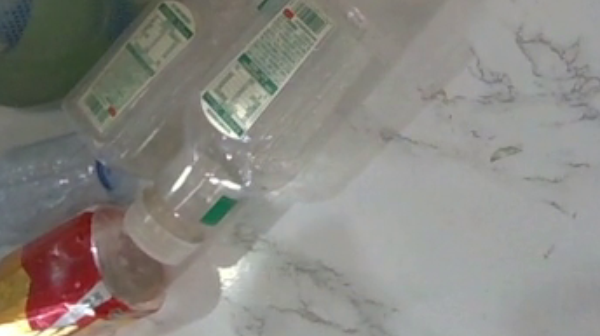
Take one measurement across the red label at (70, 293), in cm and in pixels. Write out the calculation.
True span ≈ 5.0 cm
Opposite edges: (48, 234), (83, 327)
Span in the image = √((83 − 48)² + (327 − 234)²) = 99 px
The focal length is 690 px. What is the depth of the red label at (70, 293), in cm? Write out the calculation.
Depth = focal length × true span ÷ span in the image = 690 × 5.0 ÷ 99 = 34.8 cm
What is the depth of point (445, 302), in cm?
32.0
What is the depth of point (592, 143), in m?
0.314
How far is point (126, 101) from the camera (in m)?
0.351
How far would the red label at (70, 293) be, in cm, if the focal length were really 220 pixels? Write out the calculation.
Depth = focal length × true span ÷ span in the image = 220 × 5.0 ÷ 99 = 11.1 cm
